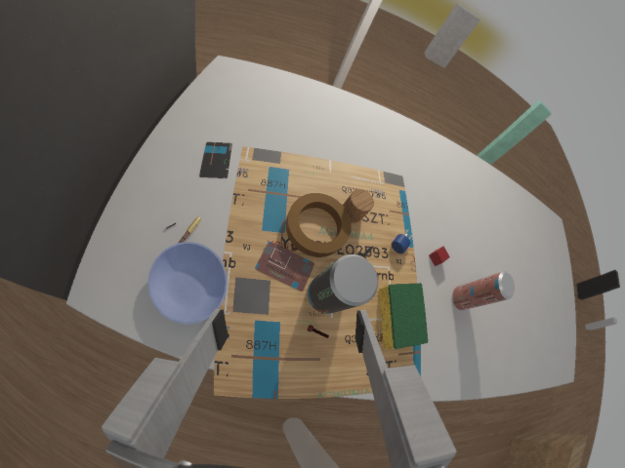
How far does pixel [461, 123] lie from the point of view of this shot in metres? No need to be exact. Reply in plain English. Answer: Close to 2.01 m.
The bolt at [316, 331] and pixel [469, 112]: distance in metres? No need to be exact. Reply in plain English. Answer: About 2.78 m apart.
So how far is the cylinder at [358, 205] from the can at [344, 285] in metres? No need to be exact. Reply in plain English. Answer: I'd say 0.18 m.
If I'm looking through this camera, how far away is the cylinder at [358, 205] in metres? No need to be exact. Reply in plain English. Answer: It's roughly 0.44 m from the lens.
